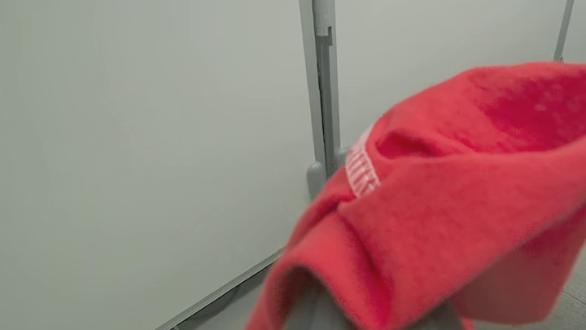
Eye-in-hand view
Operator: distance camera pixel <144, 280>
In centimetres, please. Return JSON.
Robot: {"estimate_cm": 69}
Operator: Camera-to-pixel <472, 35> range? In centimetres, please. Return JSON.
Robot: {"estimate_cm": 96}
Operator: From where the camera is, is pixel <20, 199> the more distant one compared to pixel <337, 103>? Return JSON.
Robot: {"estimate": false}
Operator: Camera-to-pixel <227, 2> range? In centimetres, please. Return JSON.
Robot: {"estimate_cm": 60}
Operator: Which one's nearer, pixel <146, 148> or pixel <255, 177>? Return JSON.
Robot: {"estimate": "pixel <146, 148>"}
Operator: Compute the norm of the vector from pixel <227, 2> to pixel <144, 280>. In centimetres, please. Return JSON.
Robot: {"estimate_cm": 45}
